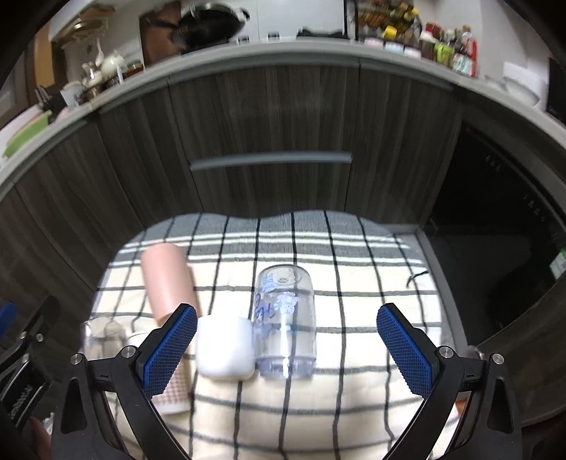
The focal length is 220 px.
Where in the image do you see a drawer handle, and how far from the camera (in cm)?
(271, 161), 72.3 cm

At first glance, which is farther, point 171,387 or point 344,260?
point 344,260

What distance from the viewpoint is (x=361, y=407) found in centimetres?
18.7

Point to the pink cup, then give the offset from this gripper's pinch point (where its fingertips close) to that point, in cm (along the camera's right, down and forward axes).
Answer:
[166,280], offset (-15.5, 1.1, 11.8)

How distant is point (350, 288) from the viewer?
11.73 inches

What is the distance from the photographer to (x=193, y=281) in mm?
317

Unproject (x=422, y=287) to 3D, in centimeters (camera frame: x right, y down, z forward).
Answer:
(21.1, 7.0, 28.6)

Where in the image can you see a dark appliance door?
(495, 212)

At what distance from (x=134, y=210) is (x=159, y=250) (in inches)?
33.46

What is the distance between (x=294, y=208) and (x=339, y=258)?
1.880 feet

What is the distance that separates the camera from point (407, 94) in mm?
501

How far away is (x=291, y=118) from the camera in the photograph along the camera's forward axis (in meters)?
0.61

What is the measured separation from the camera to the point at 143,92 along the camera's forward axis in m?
0.48

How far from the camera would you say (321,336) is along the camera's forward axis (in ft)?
0.83

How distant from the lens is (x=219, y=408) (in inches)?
7.57

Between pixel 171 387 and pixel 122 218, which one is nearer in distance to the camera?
pixel 171 387

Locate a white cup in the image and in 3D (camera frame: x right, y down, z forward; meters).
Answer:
(225, 347), at (-0.061, 0.103, 0.193)

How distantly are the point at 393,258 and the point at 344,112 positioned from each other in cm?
50.8

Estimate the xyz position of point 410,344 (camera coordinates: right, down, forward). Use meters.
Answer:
(0.051, 0.042, 0.072)

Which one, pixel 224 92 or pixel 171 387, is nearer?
pixel 171 387

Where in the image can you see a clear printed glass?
[285, 322]

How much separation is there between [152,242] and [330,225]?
34.8 centimetres
